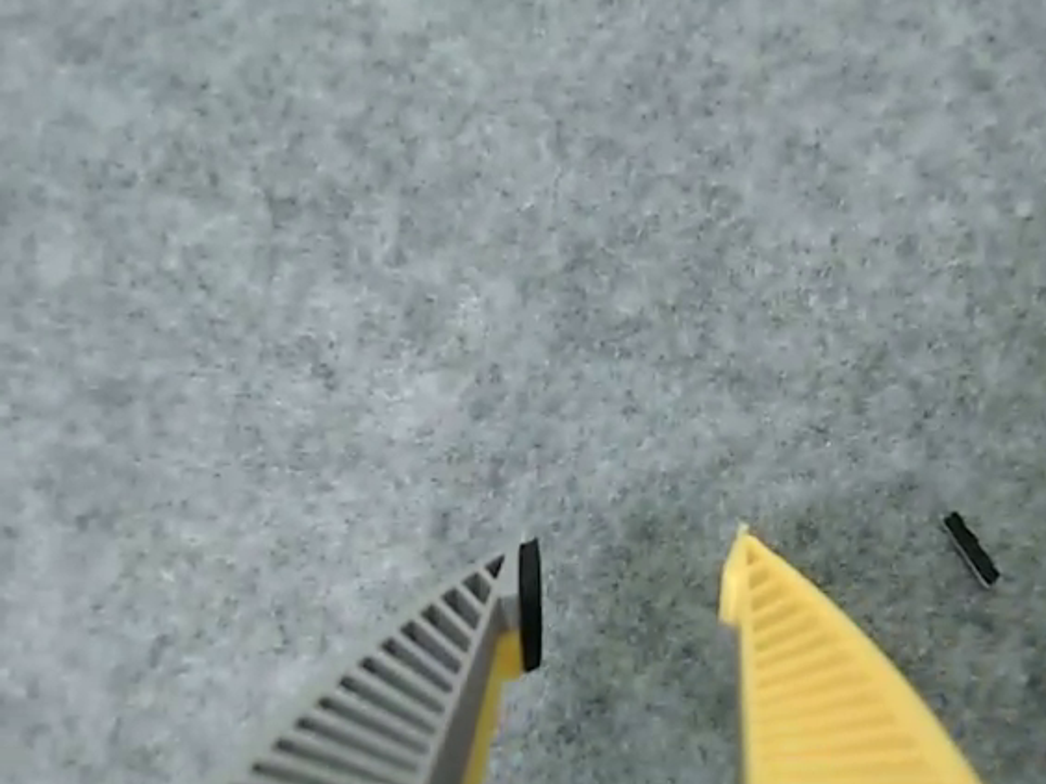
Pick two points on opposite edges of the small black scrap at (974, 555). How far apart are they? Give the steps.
Actual size ≈ 1.4 cm
Endpoints: (946, 514), (993, 583)
Size in pixels = √((993 - 946)² + (583 - 514)²) = 83 px
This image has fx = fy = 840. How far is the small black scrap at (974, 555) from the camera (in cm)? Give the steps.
Depth = focal length · actual size / size in pixels = 840 · 1.4 / 83 = 14.2 cm
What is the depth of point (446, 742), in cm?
9.0
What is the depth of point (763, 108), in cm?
14.6
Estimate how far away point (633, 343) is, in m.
0.146
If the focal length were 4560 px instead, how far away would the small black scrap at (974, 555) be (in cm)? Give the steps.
Depth = focal length · actual size / size in pixels = 4560 · 1.4 / 83 = 76.9 cm
